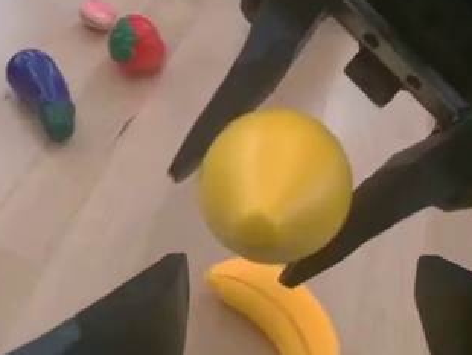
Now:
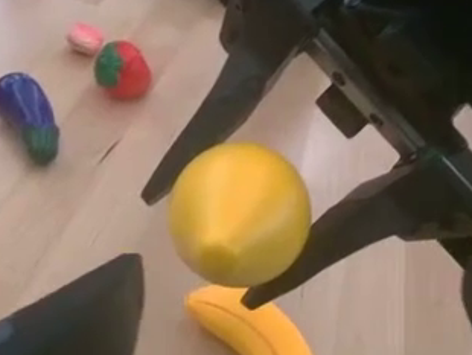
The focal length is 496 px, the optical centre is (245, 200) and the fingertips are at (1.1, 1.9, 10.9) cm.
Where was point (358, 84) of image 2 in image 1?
[393, 44]
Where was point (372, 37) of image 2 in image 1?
out of view
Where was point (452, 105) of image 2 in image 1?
out of view
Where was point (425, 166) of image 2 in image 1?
[468, 129]
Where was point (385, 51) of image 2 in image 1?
[424, 4]
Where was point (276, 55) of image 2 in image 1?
[304, 17]
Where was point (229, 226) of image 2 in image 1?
[268, 197]
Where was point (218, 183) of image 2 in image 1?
[254, 152]
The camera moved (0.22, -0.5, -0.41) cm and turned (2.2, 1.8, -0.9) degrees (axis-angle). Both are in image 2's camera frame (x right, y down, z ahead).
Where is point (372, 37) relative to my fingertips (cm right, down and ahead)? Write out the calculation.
Match in image 1: out of view, so can't triangulate
Estimated depth ≈ 16.0 cm
Right of the camera = (x - centre x) × depth / focal length = (372 - 245) × 16.0 / 496 = 4.1 cm
Down from the camera = (y - centre y) × depth / focal length = (37 - 200) × 16.0 / 496 = -5.3 cm
Offset = (right, down, depth) - fingertips = (4.1, -5.3, 16.0) - (1.1, 1.9, 10.9) = (3.0, -7.2, 5.1) cm
Between the fingers? no
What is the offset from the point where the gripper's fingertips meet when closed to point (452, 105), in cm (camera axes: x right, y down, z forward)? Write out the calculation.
Match in image 1: out of view, so can't triangulate
Estimated depth ≈ 16.5 cm
Right of the camera = (x - centre x) × depth / focal length = (452 - 245) × 16.5 / 496 = 6.9 cm
Down from the camera = (y - centre y) × depth / focal length = (105 - 200) × 16.5 / 496 = -3.2 cm
Offset = (right, down, depth) - fingertips = (6.9, -3.2, 16.5) - (1.1, 1.9, 10.9) = (5.8, -5.1, 5.6) cm
Between the fingers? no
